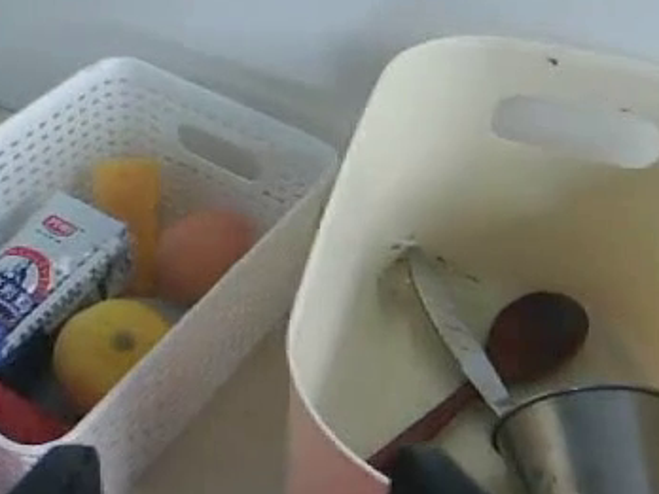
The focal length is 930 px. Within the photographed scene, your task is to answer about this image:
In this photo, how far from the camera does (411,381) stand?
1.501 feet

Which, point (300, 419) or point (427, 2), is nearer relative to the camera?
point (300, 419)

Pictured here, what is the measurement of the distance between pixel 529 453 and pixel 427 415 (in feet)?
0.223

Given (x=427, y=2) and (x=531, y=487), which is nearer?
(x=531, y=487)

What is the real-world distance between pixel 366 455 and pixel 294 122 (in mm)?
190

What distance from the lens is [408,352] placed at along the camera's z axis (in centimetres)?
47.0

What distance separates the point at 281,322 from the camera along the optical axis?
1.563 ft

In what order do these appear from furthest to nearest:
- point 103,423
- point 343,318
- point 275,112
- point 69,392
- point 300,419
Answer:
point 275,112 → point 343,318 → point 69,392 → point 103,423 → point 300,419

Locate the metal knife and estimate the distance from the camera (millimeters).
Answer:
(451, 334), 479 millimeters

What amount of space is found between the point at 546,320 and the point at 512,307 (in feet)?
0.060

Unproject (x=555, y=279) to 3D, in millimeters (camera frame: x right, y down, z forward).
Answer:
(115, 17, 494)

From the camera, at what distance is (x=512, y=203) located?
1.564ft

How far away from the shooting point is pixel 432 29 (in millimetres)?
453

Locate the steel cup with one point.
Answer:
[605, 468]

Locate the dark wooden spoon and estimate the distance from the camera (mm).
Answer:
[519, 345], 461 mm

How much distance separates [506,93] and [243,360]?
17.6 centimetres

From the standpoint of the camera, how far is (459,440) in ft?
1.425

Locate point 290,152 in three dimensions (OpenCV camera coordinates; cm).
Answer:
(-1.9, -4.7, 45.9)

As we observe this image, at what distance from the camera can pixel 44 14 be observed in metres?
0.529

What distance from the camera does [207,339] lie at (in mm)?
387
